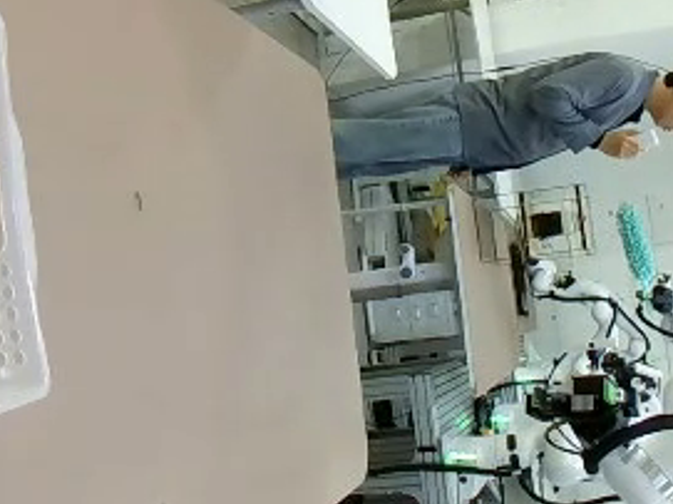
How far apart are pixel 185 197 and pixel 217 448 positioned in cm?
22.9

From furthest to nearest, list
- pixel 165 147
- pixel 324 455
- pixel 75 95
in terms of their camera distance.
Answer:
pixel 324 455
pixel 165 147
pixel 75 95

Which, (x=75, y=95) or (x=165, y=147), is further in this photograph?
(x=165, y=147)

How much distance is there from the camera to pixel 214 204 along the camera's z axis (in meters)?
0.864

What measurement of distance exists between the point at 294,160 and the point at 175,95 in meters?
0.305

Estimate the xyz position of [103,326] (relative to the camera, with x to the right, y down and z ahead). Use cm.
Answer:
(-17.5, 5.5, 65.7)

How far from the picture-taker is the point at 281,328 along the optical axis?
985 millimetres

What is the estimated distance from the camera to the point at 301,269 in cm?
107.6

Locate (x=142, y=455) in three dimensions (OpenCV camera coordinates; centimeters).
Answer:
(-15.2, 15.8, 68.1)

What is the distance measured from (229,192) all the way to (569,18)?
12.808ft

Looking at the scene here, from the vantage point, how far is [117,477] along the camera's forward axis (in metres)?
0.641

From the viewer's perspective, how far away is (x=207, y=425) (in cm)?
79.4

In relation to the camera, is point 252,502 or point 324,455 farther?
point 324,455

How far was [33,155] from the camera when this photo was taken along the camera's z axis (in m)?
0.598

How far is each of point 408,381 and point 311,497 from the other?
1.630 metres

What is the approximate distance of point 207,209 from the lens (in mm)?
848

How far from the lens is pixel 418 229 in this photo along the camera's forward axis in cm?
382.5

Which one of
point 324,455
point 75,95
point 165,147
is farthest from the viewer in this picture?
point 324,455

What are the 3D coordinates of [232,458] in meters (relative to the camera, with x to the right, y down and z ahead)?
(-0.099, 0.193, 0.826)

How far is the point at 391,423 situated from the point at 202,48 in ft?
6.394

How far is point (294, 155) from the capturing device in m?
1.101

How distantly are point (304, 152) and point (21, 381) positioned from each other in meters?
0.699

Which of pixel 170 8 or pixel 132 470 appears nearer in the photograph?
pixel 132 470
